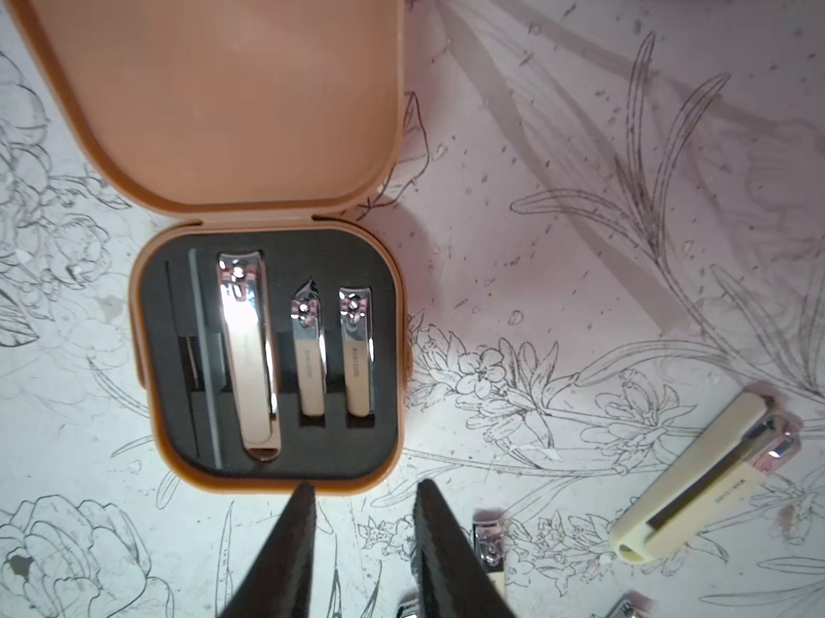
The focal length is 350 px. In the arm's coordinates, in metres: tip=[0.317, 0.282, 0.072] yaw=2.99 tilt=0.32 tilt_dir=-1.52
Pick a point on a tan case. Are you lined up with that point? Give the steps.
Tan case: pixel (233, 108)
Where the gripper would land: (375, 413)
Error right in the picture ≈ -0.048 m
Error up in the picture ≈ 0.106 m
Picture right, in the arm's axes = (cos(yaw), sin(yaw)) = (cos(2.99), sin(2.99)) = (-0.989, 0.151)
Picture up, in the arm's axes = (-sin(yaw), cos(yaw)) = (-0.151, -0.989)
Move = error right * picture right + error up * picture up = -0.048 * (-0.989, 0.151) + 0.106 * (-0.151, -0.989) = (0.031, -0.112) m
Target = tip + move = (0.317, 0.282) + (0.031, -0.112) = (0.348, 0.170) m
Distance to move = sqrt(0.031^2 + (-0.112)^2) = 0.116 m
Lined up (within 0.02 m)? 0.116 >= 0.02, so no
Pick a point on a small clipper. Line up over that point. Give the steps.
Small clipper: pixel (751, 441)
Where the gripper would land: (375, 413)
Error right in the picture ≈ 0.148 m
Error up in the picture ≈ -0.005 m
Picture right, in the arm's axes = (cos(yaw), sin(yaw)) = (cos(2.99), sin(2.99)) = (-0.989, 0.151)
Picture up, in the arm's axes = (-sin(yaw), cos(yaw)) = (-0.151, -0.989)
Move = error right * picture right + error up * picture up = 0.148 * (-0.989, 0.151) + (-0.005) * (-0.151, -0.989) = (-0.146, 0.027) m
Target = tip + move = (0.317, 0.282) + (-0.146, 0.027) = (0.171, 0.309) m
Distance to move = sqrt((-0.146)^2 + 0.027^2) = 0.148 m
Lined up before moving (within 0.02 m)? 0.148 >= 0.02, so no
